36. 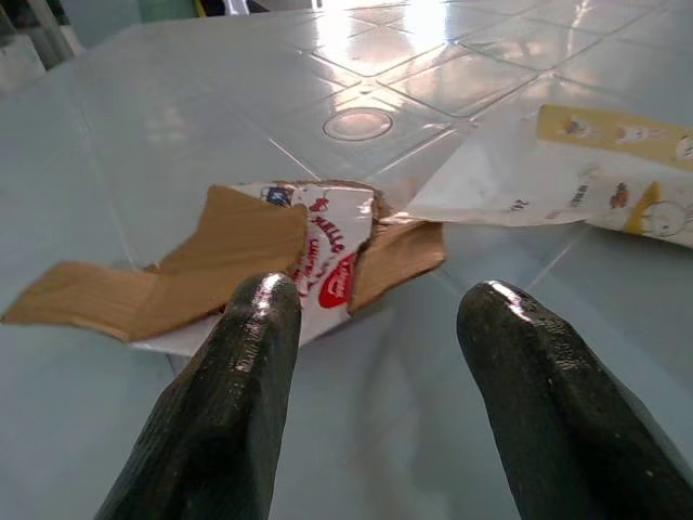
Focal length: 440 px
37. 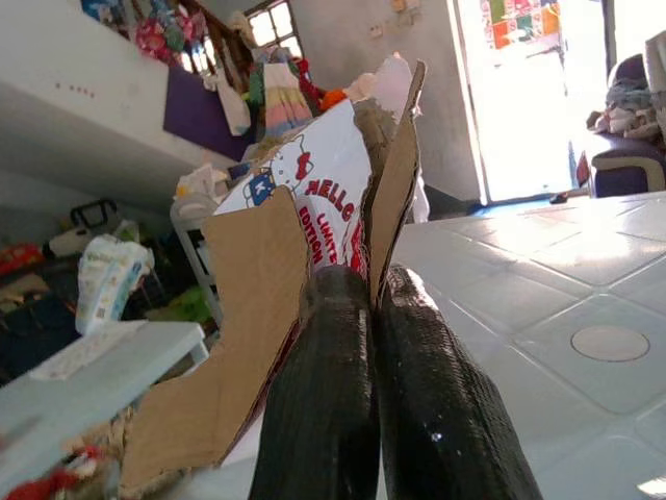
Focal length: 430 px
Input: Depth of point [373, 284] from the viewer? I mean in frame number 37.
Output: Its depth is about 0.089 metres.
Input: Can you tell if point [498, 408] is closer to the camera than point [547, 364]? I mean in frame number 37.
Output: yes
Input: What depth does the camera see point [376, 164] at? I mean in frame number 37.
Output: It's about 0.129 metres away.
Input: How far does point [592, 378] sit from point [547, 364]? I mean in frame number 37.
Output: 0.032 metres or so.
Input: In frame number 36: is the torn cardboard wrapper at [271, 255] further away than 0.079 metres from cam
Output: yes
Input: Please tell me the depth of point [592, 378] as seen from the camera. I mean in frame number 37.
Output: Around 0.279 metres.
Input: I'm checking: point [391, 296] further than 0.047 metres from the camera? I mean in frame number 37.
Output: yes
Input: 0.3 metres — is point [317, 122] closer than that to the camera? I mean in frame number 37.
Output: yes
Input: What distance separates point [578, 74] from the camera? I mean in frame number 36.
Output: The camera is 0.345 metres from point [578, 74].
